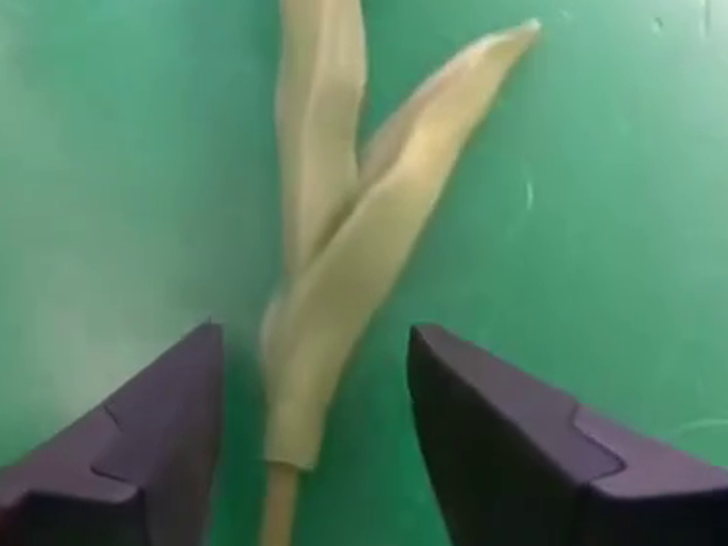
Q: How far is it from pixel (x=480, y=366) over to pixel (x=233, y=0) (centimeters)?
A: ~9.6 cm.
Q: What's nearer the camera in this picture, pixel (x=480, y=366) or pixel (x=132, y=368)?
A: Pixel (x=480, y=366).
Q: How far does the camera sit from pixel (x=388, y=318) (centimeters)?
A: ~12.4 cm.
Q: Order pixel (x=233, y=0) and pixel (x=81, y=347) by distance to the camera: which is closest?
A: Pixel (x=81, y=347).
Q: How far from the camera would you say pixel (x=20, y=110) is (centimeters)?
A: ~12.3 cm.
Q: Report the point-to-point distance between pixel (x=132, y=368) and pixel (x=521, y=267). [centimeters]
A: ~7.8 cm.
